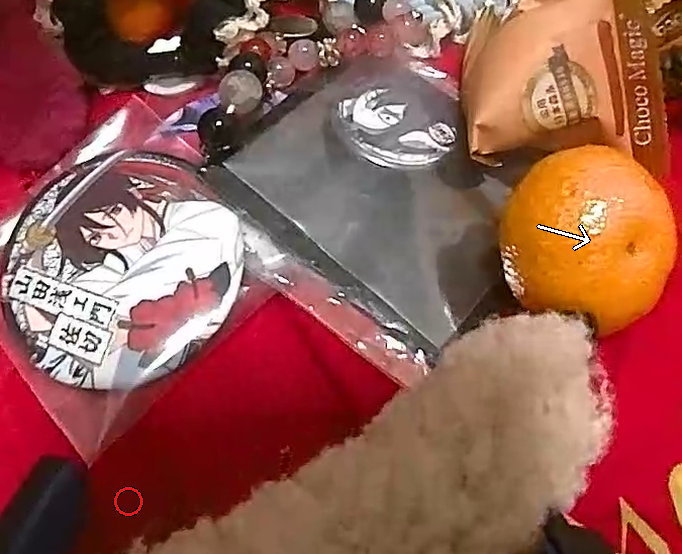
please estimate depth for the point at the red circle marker 11.0 cm.
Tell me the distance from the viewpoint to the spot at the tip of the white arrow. 11.2 cm.
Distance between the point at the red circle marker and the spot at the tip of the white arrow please 10.2 cm.
